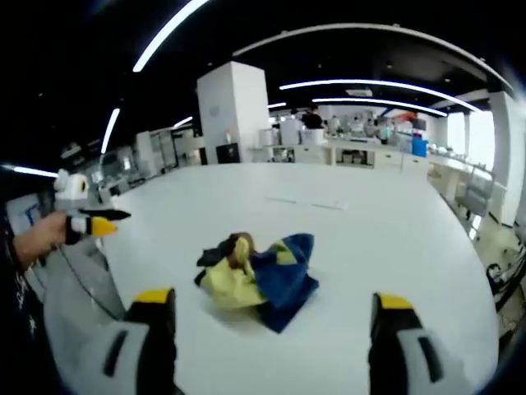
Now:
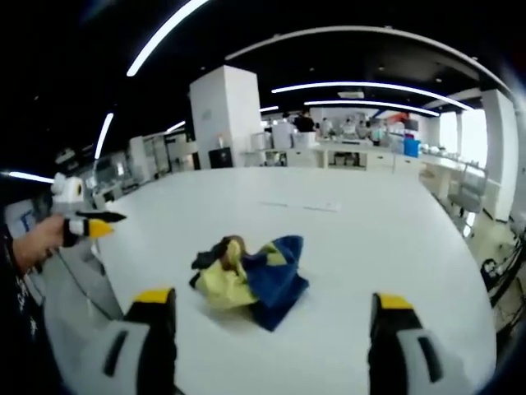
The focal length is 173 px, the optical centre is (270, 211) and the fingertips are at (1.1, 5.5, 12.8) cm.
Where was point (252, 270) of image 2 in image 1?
[261, 268]
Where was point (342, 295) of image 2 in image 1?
[351, 295]
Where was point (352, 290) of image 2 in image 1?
[358, 290]
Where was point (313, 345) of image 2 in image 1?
[321, 347]
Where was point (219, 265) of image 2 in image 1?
[226, 263]
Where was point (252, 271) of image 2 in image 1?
[261, 270]
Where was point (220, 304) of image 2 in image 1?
[227, 303]
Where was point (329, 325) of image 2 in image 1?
[337, 327]
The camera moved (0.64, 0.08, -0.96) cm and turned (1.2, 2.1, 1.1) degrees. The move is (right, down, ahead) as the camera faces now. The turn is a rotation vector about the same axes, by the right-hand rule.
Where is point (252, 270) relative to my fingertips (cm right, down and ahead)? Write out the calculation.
In image 1: (261, 268)
Lens distortion: small
Corrected for the turn = (261, 268) rotated by (-1.2, -2.1, -1.1) degrees = (256, 272)
Disparity in x = 256 − 252 = 4 px, too small to triangulate
Depth ≈ 25.3 cm
Right of the camera ≈ -2.7 cm
Down from the camera ≈ 9.0 cm
From the fingertips = (right, down, depth) − fingertips = (-2.7, 9.0, 25.3) − (1.1, 5.5, 12.8) = (-3.8, 3.5, 12.5) cm
Between the fingers? no
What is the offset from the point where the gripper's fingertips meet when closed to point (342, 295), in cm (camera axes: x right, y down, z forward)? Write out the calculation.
In image 1: (351, 295)
Lens distortion: too large to triangulate
Depth ≈ 23.8 cm
Right of the camera ≈ 11.6 cm
Down from the camera ≈ 13.5 cm
From the fingertips = (right, down, depth) − fingertips = (11.6, 13.5, 23.8) − (1.1, 5.5, 12.8) = (10.5, 8.0, 11.0) cm
Between the fingers? no
